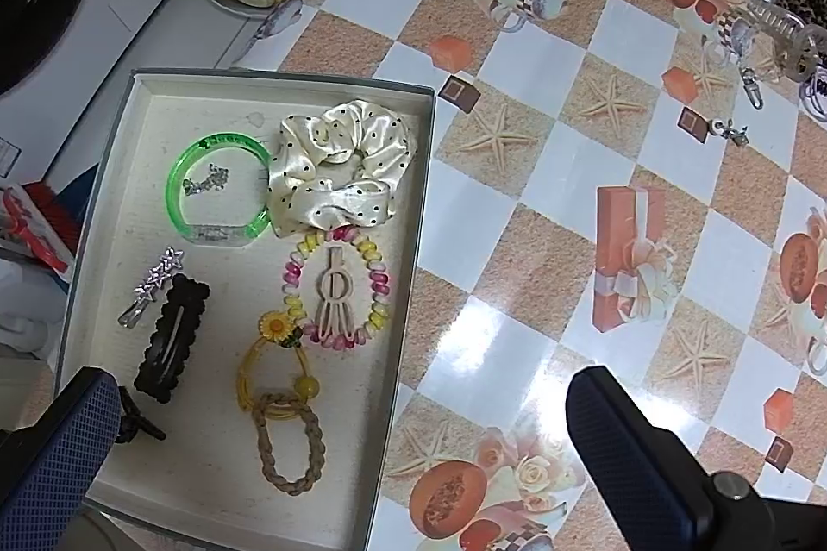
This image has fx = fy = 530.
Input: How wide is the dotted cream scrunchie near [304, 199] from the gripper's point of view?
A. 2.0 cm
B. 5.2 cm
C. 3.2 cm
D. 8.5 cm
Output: D. 8.5 cm
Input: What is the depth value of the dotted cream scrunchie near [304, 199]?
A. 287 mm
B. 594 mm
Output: A. 287 mm
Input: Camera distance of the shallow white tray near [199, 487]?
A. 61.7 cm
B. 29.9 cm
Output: B. 29.9 cm
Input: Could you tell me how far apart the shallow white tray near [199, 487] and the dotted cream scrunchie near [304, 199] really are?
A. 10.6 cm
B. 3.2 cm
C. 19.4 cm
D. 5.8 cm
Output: C. 19.4 cm
